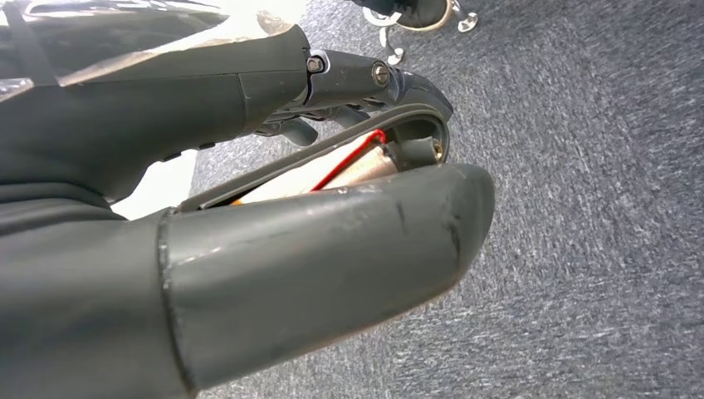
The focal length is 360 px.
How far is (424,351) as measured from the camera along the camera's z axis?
0.63 meters

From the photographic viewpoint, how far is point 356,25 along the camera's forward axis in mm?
1102

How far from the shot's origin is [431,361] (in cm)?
61.4

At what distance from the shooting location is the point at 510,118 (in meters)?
0.68

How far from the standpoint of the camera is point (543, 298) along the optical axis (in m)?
0.55

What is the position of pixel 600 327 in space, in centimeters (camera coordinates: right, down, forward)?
(34.6, 18.2, 49.5)

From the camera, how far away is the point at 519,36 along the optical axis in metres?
0.73

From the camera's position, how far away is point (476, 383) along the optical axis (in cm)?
56.0

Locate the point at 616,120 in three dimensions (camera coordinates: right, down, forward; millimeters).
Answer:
(427, -122, 574)

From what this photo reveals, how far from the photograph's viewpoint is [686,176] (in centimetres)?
49.9

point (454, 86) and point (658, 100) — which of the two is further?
point (454, 86)

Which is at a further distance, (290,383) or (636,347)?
(290,383)

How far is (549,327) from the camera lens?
1.737 feet

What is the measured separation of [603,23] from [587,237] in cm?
39.9

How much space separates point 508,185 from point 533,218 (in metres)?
0.07

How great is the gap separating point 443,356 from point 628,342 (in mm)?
261

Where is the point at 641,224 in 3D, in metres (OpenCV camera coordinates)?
(0.415, 0.039, 0.509)

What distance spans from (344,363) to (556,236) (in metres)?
0.46

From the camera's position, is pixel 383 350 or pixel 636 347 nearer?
pixel 636 347

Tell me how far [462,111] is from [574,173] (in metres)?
0.26

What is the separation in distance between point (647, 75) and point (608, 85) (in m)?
0.05
